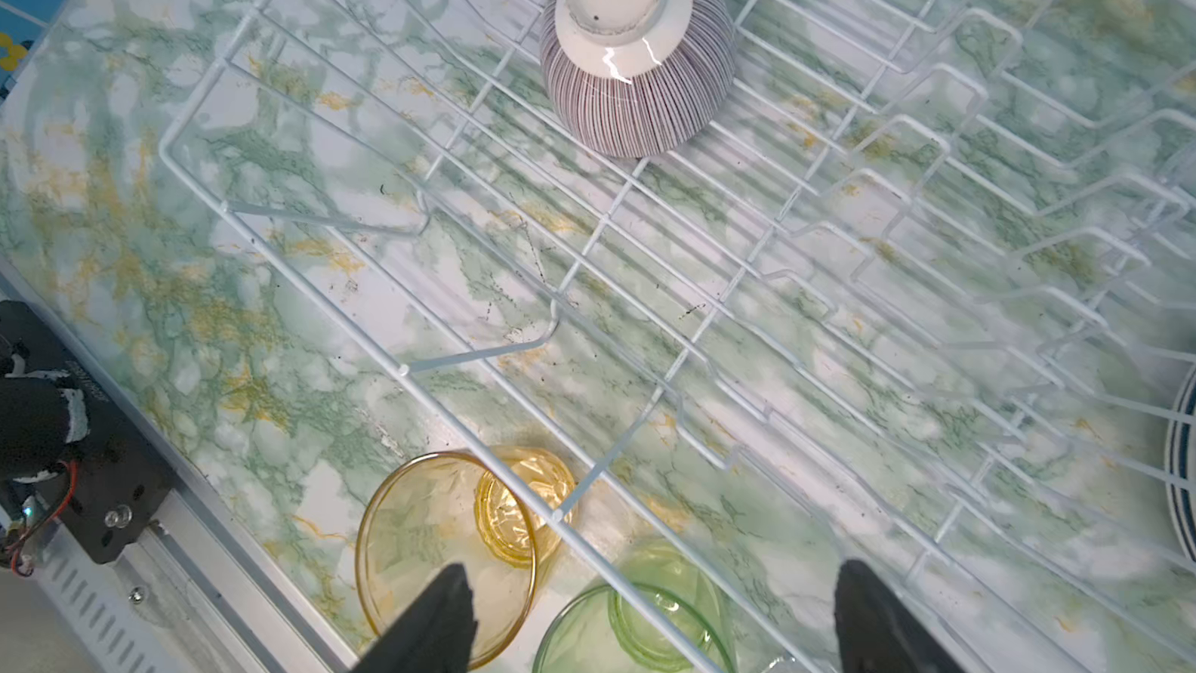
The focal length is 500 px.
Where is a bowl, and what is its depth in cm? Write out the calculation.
Position in the image: (638, 34)
Edge pixels: (540, 45), (734, 45)
Apparent size = 734 − 540 = 194 px
Real size ≈ 9.8 cm
Distance from the camera = focal length × real size ÷ apparent size = 500 × 9.8 ÷ 194 = 25.3 cm
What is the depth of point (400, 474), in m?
0.224
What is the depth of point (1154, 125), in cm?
26.9
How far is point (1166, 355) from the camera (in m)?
0.251
